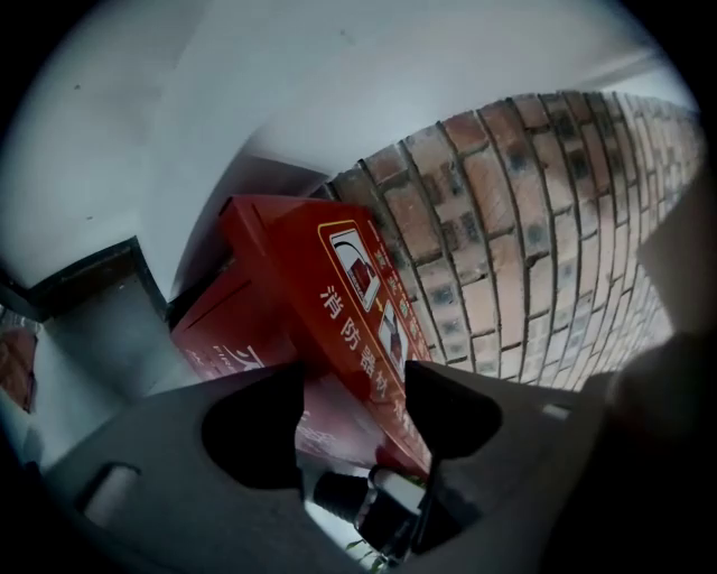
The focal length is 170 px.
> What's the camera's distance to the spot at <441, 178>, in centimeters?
It's roughly 19.7 centimeters from the lens.
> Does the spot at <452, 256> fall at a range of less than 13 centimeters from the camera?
No
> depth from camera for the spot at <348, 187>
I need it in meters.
Approximately 0.238 meters.
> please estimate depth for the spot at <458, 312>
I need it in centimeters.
27.6 centimeters or so.
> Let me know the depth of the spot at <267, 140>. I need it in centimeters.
I'd estimate 9.9 centimeters.
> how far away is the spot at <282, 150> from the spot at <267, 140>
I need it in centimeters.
That's roughly 2.3 centimeters.
